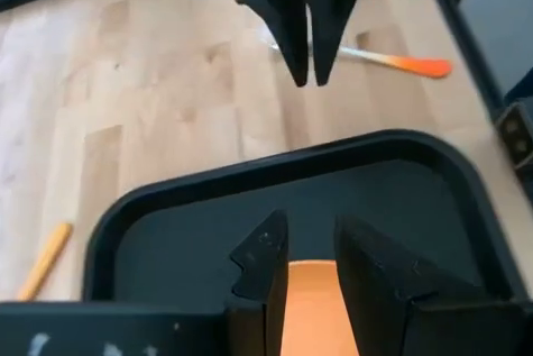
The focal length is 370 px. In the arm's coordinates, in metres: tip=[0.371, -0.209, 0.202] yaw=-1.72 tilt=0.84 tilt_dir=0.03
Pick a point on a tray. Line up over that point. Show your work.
Tray: at (389, 176)
Where the gripper would land: (343, 308)
Error right in the picture ~ 0.050 m
Error up in the picture ~ 0.108 m
Picture right, in the arm's axes = (cos(yaw), sin(yaw)) = (cos(-1.72), sin(-1.72)) = (-0.149, -0.989)
Picture up, in the arm's axes = (-sin(yaw), cos(yaw)) = (0.989, -0.149)
Move = error right * picture right + error up * picture up = 0.050 * (-0.149, -0.989) + 0.108 * (0.989, -0.149) = (0.099, -0.066) m
Target = tip + move = (0.371, -0.209) + (0.099, -0.066) = (0.470, -0.275) m
Length of the move = sqrt(0.099**2 + (-0.066)**2) = 0.119 m
Already lined up (within 0.02 m)? 0.119 >= 0.02, so no
